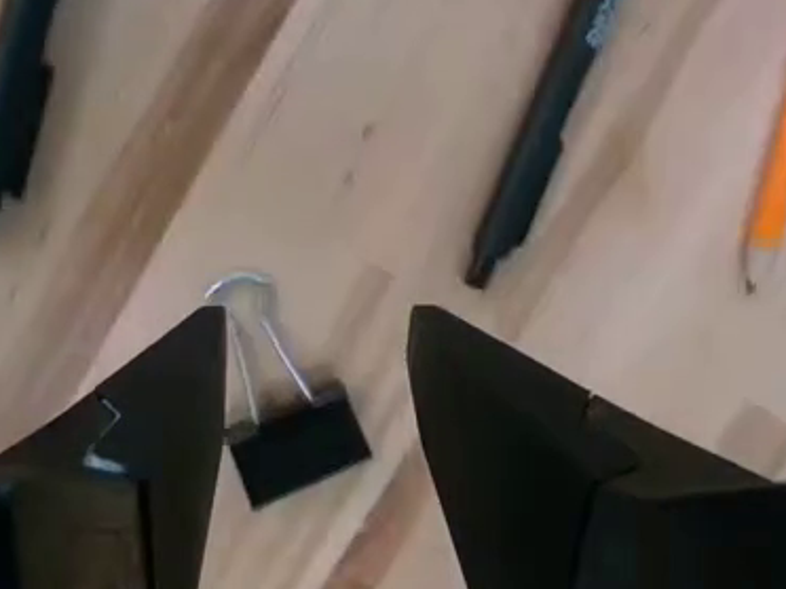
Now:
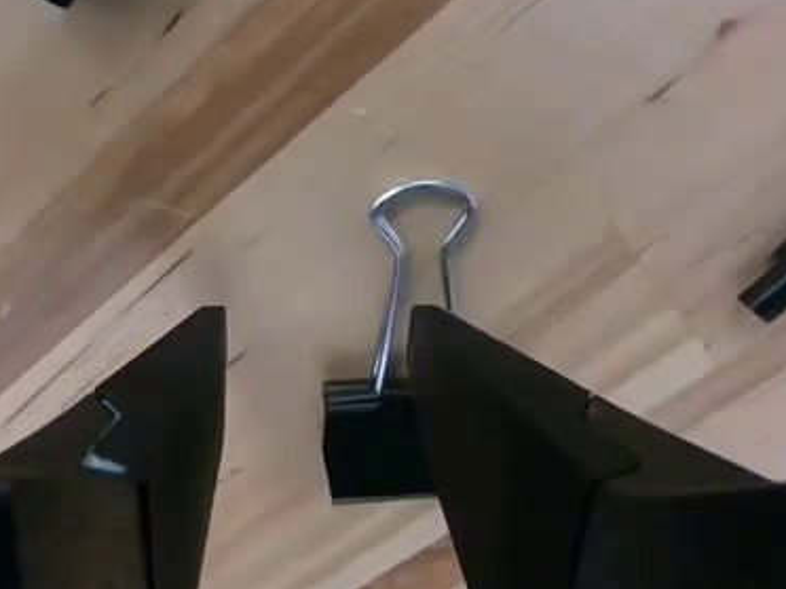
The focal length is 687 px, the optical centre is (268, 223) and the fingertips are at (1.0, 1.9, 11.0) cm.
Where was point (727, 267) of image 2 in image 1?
[450, 261]
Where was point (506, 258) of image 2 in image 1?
[305, 308]
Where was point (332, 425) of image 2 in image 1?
[234, 458]
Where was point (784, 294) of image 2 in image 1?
[485, 269]
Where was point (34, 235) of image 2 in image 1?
out of view
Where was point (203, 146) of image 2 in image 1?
[86, 302]
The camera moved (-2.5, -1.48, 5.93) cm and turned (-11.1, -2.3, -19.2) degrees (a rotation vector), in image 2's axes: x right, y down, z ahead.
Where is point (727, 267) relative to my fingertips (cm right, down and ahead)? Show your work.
Same point in image 1: (450, 261)
Lens distortion: small
Without the rotation = (450, 261) rotated by (11.1, 2.3, 19.2) degrees = (479, 193)
Parallax in x = 479 - 727 = -248 px
Pixels from centre = 479 - 268 = 211 px
Depth = (focal length * move right - pixels from centre * move ahead) / parallax = (687 * (-2.5) - 211 * 5.93) / (-248) = (-1717.5 - 1251.23) / (-248) = -2968.73 / (-248) = 12.0 cm
Right of the camera = (x - centre x) * depth / focal length = (727 - 268) * 12.0 / 687 = 8.0 cm
Down from the camera = (y - centre y) * depth / focal length = (267 - 223) * 12.0 / 687 = 0.8 cm
From the fingertips = (right, down, depth) - fingertips = (8.0, 0.8, 12.0) - (1.0, 1.9, 11.0) = (7.0, -1.1, 1.0) cm
Between the fingers? no
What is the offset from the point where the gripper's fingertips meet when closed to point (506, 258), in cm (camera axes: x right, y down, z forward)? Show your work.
Same point in image 1: (305, 308)
Lens distortion: small
Without the rotation = (305, 308) rotated by (11.1, 2.3, 19.2) degrees = (324, 189)
Parallax in x = 324 - 506 = -182 px
Pixels from centre = 324 - 268 = 56 px
Depth = (focal length * move right - pixels from centre * move ahead) / parallax = (687 * (-2.5) - 56 * 5.93) / (-182) = (-1717.5 - 332.08) / (-182) = -2049.58 / (-182) = 11.3 cm
Right of the camera = (x - centre x) * depth / focal length = (506 - 268) * 11.3 / 687 = 3.9 cm
Down from the camera = (y - centre y) * depth / focal length = (258 - 223) * 11.3 / 687 = 0.6 cm
From the fingertips = (right, down, depth) - fingertips = (3.9, 0.6, 11.3) - (1.0, 1.9, 11.0) = (2.9, -1.3, 0.3) cm
Between the fingers? maybe
